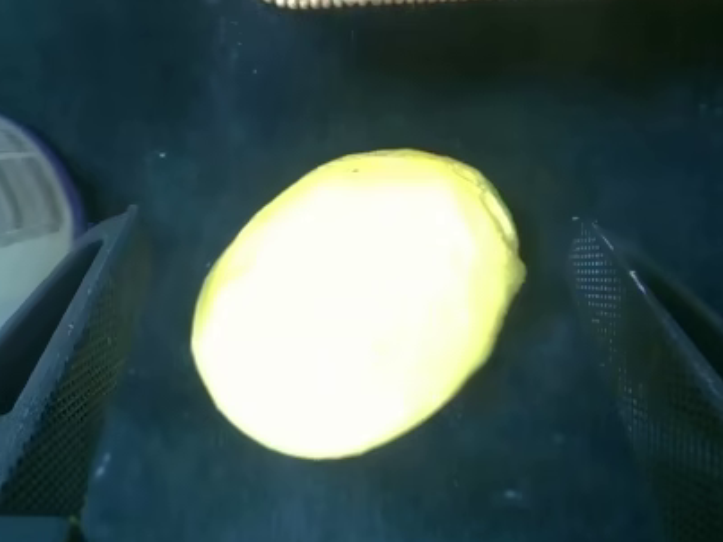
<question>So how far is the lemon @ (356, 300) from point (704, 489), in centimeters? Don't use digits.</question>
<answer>Six centimetres.</answer>
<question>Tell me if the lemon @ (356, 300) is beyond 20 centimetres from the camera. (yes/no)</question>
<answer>No.</answer>
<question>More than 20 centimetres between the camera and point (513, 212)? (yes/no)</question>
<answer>No.</answer>
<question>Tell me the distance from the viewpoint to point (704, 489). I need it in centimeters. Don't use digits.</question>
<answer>Eight centimetres.</answer>
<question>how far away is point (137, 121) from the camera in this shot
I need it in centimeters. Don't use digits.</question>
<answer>Sixteen centimetres.</answer>
